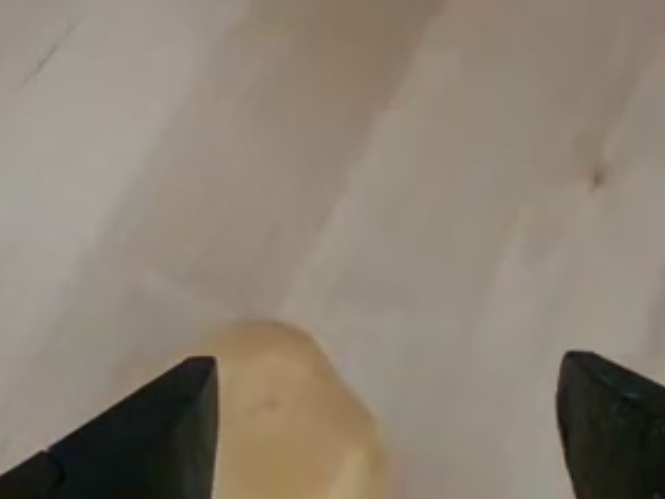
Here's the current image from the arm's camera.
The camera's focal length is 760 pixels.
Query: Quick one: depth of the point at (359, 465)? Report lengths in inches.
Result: 6.2
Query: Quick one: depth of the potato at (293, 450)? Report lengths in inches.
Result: 5.9
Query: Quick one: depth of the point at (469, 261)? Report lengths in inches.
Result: 8.2
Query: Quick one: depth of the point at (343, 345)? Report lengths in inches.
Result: 7.6
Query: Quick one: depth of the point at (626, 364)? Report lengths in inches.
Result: 8.4
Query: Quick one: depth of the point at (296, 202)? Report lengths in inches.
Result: 7.8
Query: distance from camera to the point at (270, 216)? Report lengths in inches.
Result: 7.7
